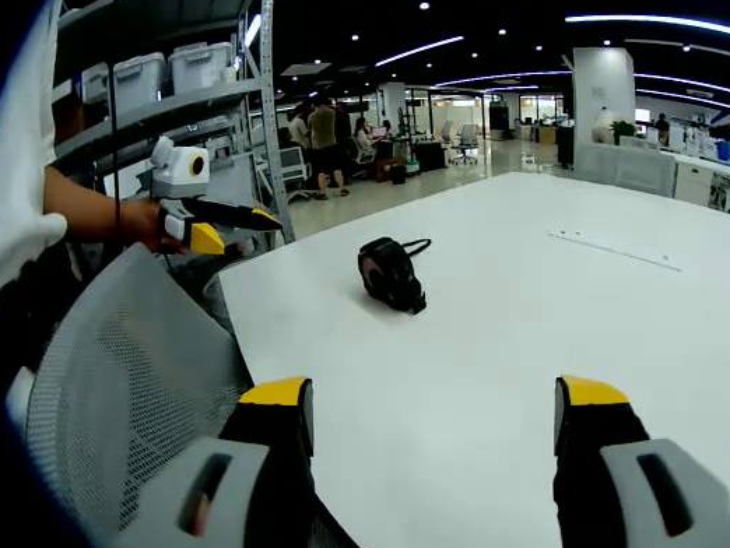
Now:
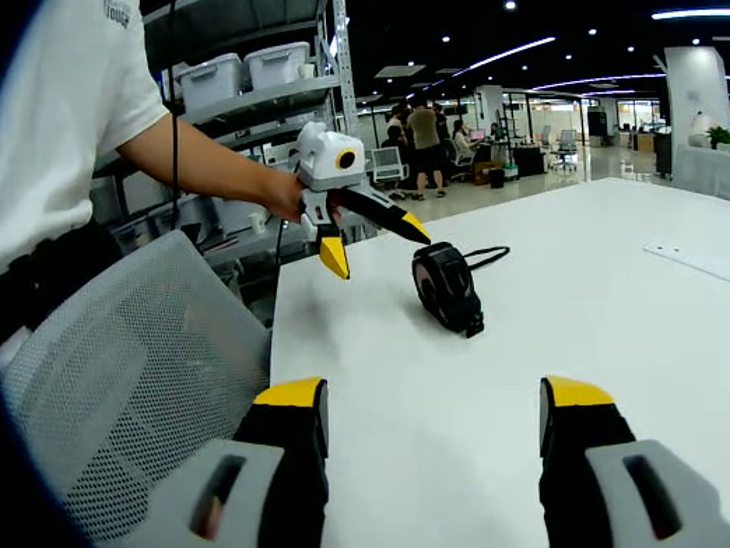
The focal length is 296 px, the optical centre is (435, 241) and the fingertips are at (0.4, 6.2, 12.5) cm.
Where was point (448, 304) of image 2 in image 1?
[395, 288]
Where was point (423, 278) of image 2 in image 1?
[370, 269]
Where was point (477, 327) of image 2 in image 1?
[421, 305]
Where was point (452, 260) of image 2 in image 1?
[396, 252]
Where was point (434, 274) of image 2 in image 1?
[382, 265]
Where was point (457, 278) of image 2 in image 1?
[403, 267]
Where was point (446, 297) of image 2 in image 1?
[394, 282]
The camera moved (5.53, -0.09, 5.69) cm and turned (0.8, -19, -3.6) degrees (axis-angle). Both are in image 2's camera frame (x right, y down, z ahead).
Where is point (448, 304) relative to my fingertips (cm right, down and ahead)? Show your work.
In image 1: (395, 288)
Lens distortion: small
With the camera's turn undone = (395, 288) rotated by (-0.8, 19, 3.6) degrees = (491, 293)
Parallax in x = 491 - 448 = 43 px
Pixels from centre = 491 - 435 = 56 px
Depth = (focal length · move right - pixels from centre · move ahead) / parallax = (296 · 5.53 - 56 · 5.69) / 43 = (1636.88 - 318.64) / 43 = 1318.24 / 43 = 30.7 cm
Right of the camera = (x - centre x) · depth / focal length = (448 - 435) · 30.7 / 296 = 1.3 cm
Down from the camera = (y - centre y) · depth / focal length = (304 - 241) · 30.7 / 296 = 6.5 cm
From the fingertips = (right, down, depth) - fingertips = (1.3, 6.5, 30.7) - (0.4, 6.2, 12.5) = (0.9, 0.3, 18.2) cm
Between the fingers? no
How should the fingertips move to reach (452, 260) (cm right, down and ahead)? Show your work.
In image 1: (396, 252)
Lens distortion: small
With the camera's turn undone = (396, 252) rotated by (-0.8, 19, 3.6) degrees = (494, 257)
Parallax in x = 494 - 452 = 42 px
Pixels from centre = 494 - 435 = 59 px
Depth = (focal length · move right - pixels from centre · move ahead) / parallax = (296 · 5.53 - 59 · 5.69) / 42 = (1636.88 - 335.71) / 42 = 1301.17 / 42 = 31.0 cm
Right of the camera = (x - centre x) · depth / focal length = (452 - 435) · 31.0 / 296 = 1.8 cm
Down from the camera = (y - centre y) · depth / focal length = (260 - 241) · 31.0 / 296 = 2.0 cm
From the fingertips = (right, down, depth) - fingertips = (1.8, 2.0, 31.0) - (0.4, 6.2, 12.5) = (1.4, -4.2, 18.5) cm
Between the fingers? no
